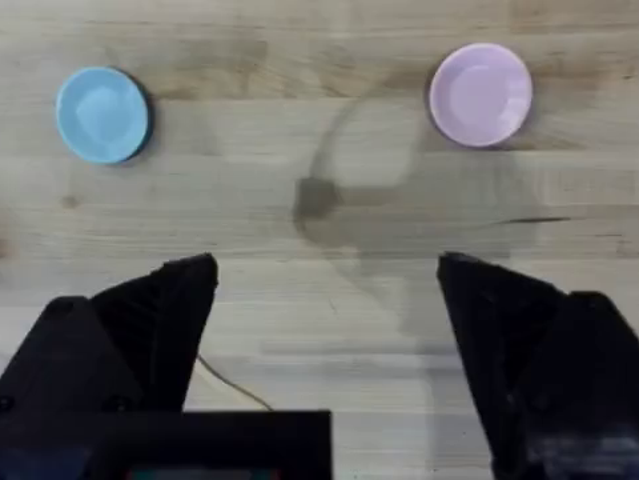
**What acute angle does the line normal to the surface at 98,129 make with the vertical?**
roughly 3 degrees

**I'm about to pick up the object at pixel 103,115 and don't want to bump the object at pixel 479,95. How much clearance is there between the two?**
roughly 22.9 cm

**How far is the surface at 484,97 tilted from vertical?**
roughly 88 degrees

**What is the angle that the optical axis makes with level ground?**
roughly 78 degrees

